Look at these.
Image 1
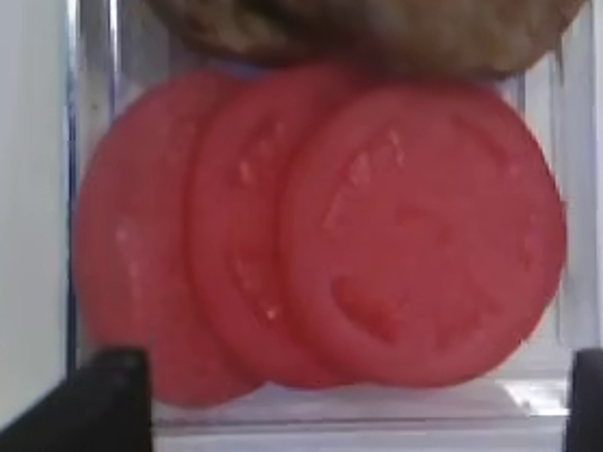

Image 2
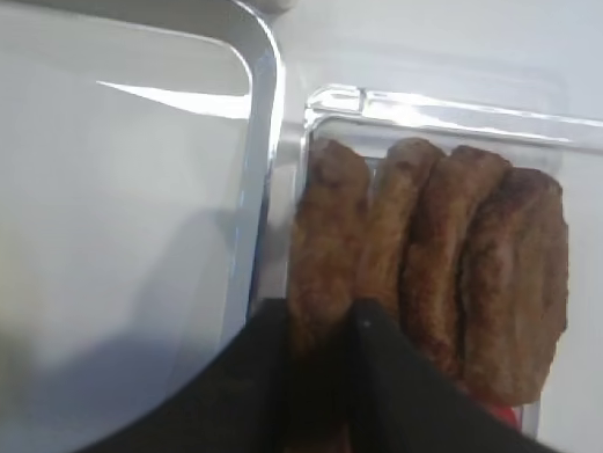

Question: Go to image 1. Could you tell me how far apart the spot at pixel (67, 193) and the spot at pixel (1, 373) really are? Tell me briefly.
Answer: roughly 5.3 cm

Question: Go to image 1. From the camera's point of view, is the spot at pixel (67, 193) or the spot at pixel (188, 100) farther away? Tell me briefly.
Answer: Looks like the spot at pixel (67, 193).

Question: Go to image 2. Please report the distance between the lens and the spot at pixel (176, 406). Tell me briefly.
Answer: Somewhere near 7.6 cm.

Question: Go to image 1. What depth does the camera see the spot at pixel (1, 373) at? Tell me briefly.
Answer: Approximately 29.8 cm.

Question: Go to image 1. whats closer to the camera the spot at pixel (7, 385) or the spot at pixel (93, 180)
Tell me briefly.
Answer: It looks like the spot at pixel (93, 180) is nearer.

